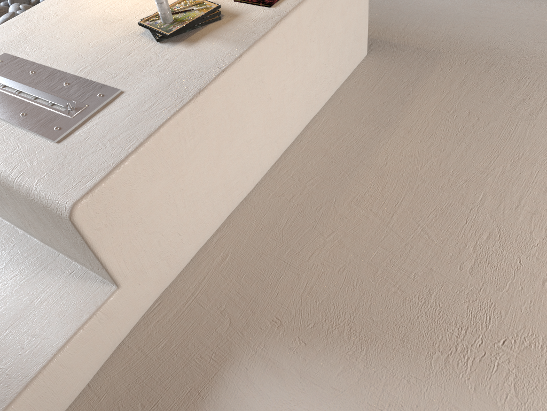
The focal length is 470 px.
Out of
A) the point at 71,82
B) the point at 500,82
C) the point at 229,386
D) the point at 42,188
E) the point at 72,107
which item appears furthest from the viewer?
the point at 500,82

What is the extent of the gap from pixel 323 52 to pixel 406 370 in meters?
1.43

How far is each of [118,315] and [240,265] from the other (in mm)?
471

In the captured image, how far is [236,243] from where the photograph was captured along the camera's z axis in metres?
1.88

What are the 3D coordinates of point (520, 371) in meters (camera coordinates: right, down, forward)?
(0.73, 0.49, 1.40)

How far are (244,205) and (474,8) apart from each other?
194 cm

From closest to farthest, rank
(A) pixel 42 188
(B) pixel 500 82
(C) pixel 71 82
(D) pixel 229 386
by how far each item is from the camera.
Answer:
(A) pixel 42 188 < (D) pixel 229 386 < (C) pixel 71 82 < (B) pixel 500 82

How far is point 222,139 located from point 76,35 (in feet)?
2.76

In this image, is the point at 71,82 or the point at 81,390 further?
the point at 71,82

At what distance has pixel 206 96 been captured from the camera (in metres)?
1.61

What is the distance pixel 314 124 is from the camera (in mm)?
2307

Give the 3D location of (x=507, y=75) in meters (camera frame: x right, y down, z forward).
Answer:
(1.16, -0.64, 2.35)

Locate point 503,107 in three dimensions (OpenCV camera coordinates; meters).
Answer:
(1.07, -0.45, 2.19)

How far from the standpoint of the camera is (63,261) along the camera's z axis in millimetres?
1674

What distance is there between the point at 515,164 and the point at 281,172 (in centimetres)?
98

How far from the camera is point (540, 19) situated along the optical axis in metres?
2.64

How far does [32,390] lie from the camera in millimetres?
1382

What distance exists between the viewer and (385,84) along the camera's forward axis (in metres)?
2.44

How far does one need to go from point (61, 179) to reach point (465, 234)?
139cm

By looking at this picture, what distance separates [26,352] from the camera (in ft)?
4.73

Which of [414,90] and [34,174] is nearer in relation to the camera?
[34,174]

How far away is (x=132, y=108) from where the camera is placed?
1.58 metres

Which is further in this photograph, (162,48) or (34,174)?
(162,48)
